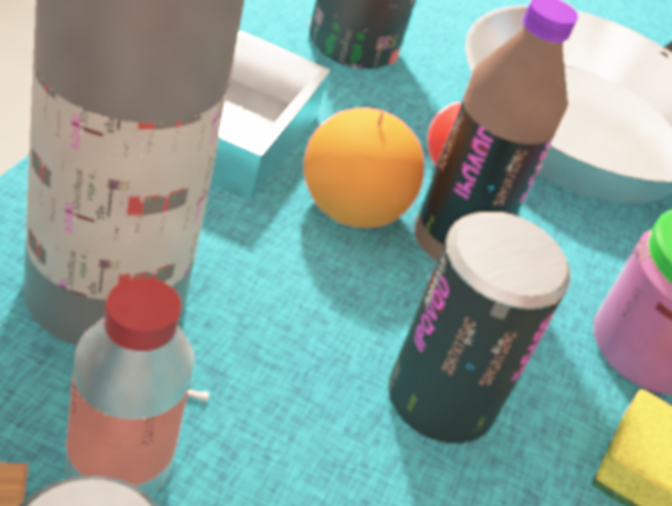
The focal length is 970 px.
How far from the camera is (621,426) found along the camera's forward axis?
0.55 meters

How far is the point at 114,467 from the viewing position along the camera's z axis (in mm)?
454

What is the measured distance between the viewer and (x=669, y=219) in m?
0.58

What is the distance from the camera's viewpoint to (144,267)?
500 millimetres

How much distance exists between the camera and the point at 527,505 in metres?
0.52

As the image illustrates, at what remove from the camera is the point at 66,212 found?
1.555ft

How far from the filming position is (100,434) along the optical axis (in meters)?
0.44

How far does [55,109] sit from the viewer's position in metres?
0.44

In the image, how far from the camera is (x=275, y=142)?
643 mm

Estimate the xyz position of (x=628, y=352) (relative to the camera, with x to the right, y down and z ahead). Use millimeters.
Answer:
(182, 62, 591)

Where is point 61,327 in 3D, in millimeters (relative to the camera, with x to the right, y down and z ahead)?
(-142, 38, 529)
